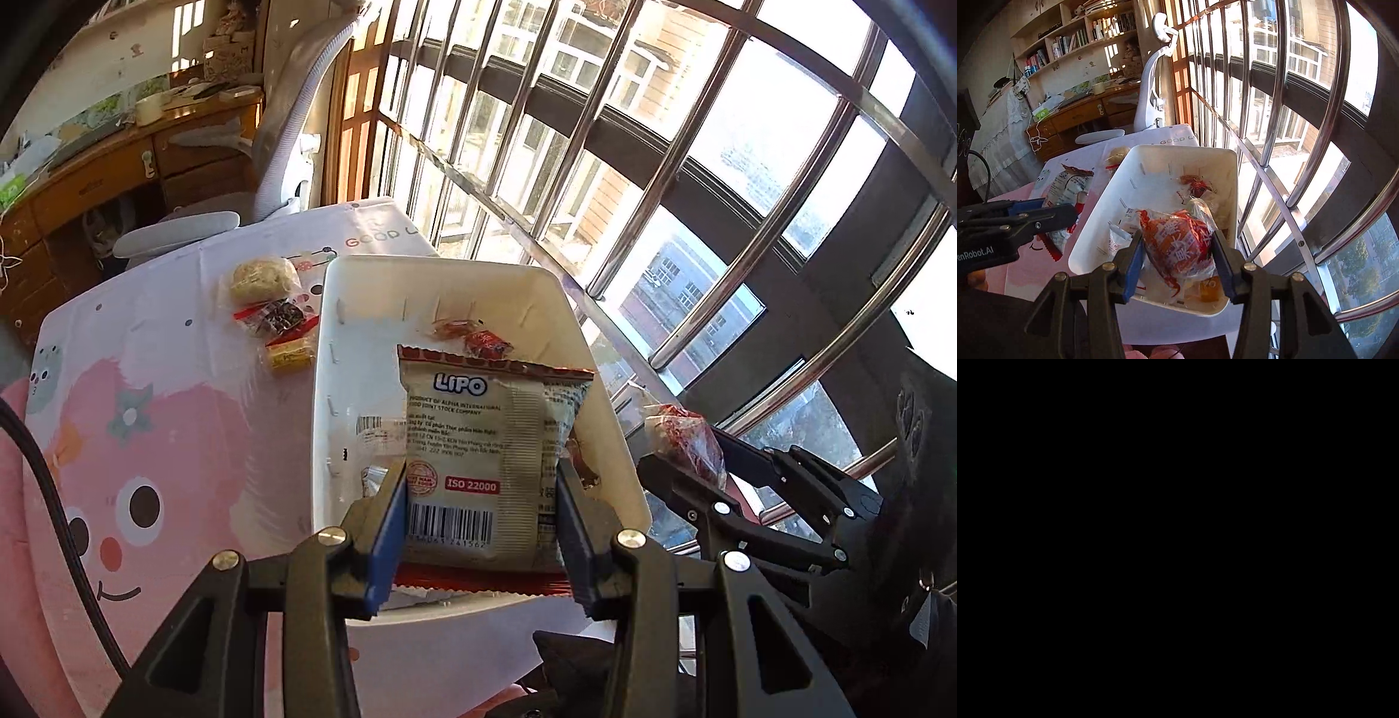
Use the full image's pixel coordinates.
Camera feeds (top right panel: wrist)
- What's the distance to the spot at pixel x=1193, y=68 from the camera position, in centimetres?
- I'd estimate 70.8 cm.
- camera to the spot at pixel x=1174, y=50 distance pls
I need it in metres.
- 0.649 m, roughly.
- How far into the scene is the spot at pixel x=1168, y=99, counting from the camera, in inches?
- About 37.8 in from the camera.
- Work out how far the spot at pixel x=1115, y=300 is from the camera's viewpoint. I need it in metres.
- I'd say 0.063 m.
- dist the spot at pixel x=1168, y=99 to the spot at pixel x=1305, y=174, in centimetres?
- Roughly 97.1 cm.
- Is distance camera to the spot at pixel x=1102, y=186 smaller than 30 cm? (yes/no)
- no
